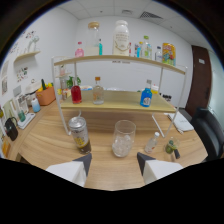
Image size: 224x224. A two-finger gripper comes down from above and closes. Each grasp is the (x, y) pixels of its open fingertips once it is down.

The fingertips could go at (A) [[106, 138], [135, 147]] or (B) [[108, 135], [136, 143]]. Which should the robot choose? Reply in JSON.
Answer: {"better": "B", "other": "slips"}

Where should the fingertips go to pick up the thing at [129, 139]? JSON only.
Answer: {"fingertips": [[111, 131], [137, 135]]}

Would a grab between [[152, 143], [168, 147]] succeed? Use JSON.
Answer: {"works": false, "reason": "slips"}

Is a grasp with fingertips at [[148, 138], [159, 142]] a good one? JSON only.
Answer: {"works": true}

